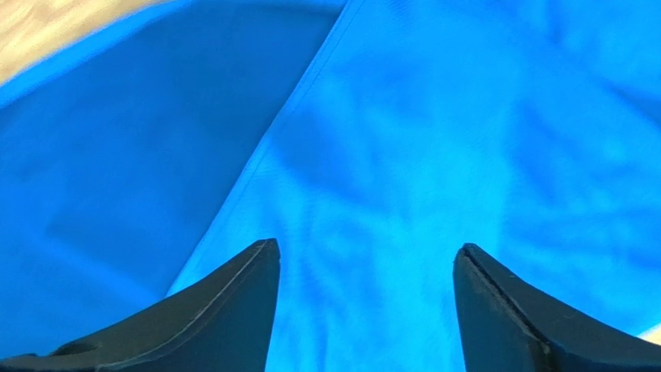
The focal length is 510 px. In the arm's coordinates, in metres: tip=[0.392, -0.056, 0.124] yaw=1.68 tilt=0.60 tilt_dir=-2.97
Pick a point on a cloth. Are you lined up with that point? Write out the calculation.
Cloth: pixel (380, 108)
Where the gripper would land, going straight down: (376, 168)
Error right in the picture ≈ 0.002 m
Error up in the picture ≈ 0.030 m
Picture right, in the arm's axes = (cos(yaw), sin(yaw)) = (cos(1.68), sin(1.68)) = (-0.109, 0.994)
Picture up, in the arm's axes = (-sin(yaw), cos(yaw)) = (-0.994, -0.109)
Move = error right × picture right + error up × picture up = 0.002 × (-0.109, 0.994) + 0.030 × (-0.994, -0.109) = (-0.030, -0.001) m
Goal = tip + move = (0.392, -0.056) + (-0.030, -0.001) = (0.362, -0.057) m
Distance to move = √((-0.030)² + (-0.001)²) = 0.030 m
Lined up (within 0.02 m)? 0.030 ≥ 0.02, so no
